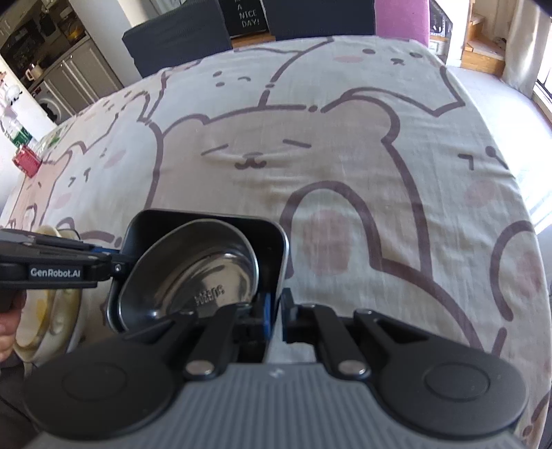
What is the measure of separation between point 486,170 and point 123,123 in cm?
59.3

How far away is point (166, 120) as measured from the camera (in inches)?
14.47

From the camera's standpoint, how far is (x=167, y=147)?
1.088 ft

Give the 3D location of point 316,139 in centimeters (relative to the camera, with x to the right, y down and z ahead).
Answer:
(4.6, -10.8, 27.6)

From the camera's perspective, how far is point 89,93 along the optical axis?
6.192 ft

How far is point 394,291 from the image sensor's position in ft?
0.622

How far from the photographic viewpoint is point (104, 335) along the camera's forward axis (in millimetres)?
225

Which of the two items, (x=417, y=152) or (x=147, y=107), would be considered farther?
(x=147, y=107)

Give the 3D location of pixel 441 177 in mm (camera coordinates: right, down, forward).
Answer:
(172, -60, 222)

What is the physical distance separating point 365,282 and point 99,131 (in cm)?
57.8

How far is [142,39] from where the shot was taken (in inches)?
25.41

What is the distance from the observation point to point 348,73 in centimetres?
32.6

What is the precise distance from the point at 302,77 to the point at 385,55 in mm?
165

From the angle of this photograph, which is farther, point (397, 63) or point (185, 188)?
point (397, 63)

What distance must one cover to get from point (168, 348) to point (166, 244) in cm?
12.0

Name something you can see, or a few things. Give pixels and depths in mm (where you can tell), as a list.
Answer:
- steel bowl [193,273]: 170 mm
- black tray [207,216]

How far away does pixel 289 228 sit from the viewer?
234 millimetres

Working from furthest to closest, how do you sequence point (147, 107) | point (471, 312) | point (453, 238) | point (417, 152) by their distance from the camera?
1. point (147, 107)
2. point (417, 152)
3. point (453, 238)
4. point (471, 312)
